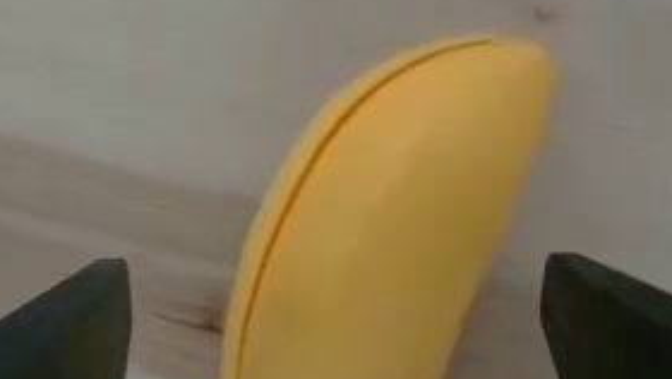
The yellow banana at column 370, row 303 vs the surface at column 582, row 229, which is nearer the lens?
(a) the yellow banana at column 370, row 303
(b) the surface at column 582, row 229
-> (a) the yellow banana at column 370, row 303
Camera-to-surface at column 596, row 13 range?
(a) 5.1 inches
(b) 18.8 inches
(c) 12.2 inches
(d) 7.9 inches
-> (a) 5.1 inches
Find the depth of the surface at column 471, row 308.
(a) 2.7 inches
(b) 5.6 inches
-> (b) 5.6 inches
